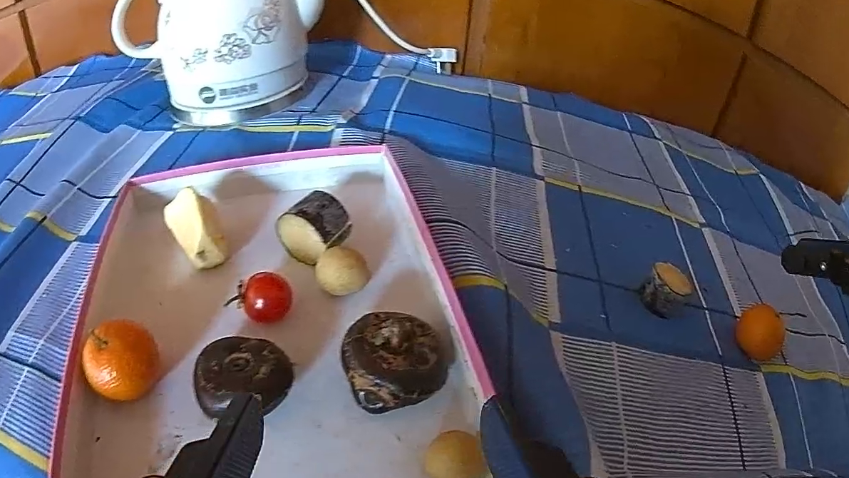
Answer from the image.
[request] Suppose a laser rangefinder on the camera measures both. Which reflection returns later, the cherry tomato at pixel 264,295 or the white ceramic kettle? Answer in JSON.
[reply] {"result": "the white ceramic kettle"}
[request] After spinning the image a half circle, would the cherry tomato at pixel 264,295 lie right or left of centre? Answer in JSON.
[reply] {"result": "right"}
[request] If the arm drove the camera straight at either of the white ceramic kettle or the cherry tomato at pixel 264,295 at the same speed, which would leave less time to stop before impact? Answer in JSON.
[reply] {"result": "the cherry tomato"}
